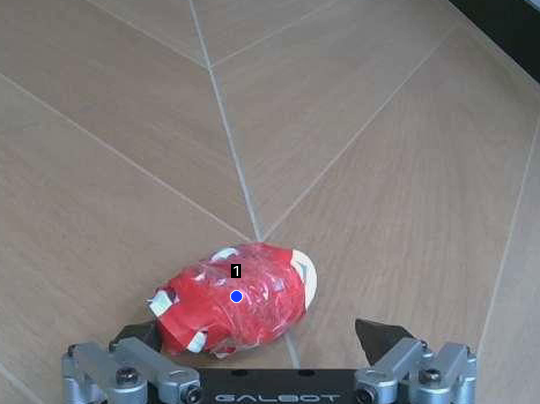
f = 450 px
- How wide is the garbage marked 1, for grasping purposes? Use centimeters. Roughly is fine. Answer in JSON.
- {"result_cm": 5}
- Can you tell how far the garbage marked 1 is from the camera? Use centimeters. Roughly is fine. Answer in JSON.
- {"result_cm": 19}
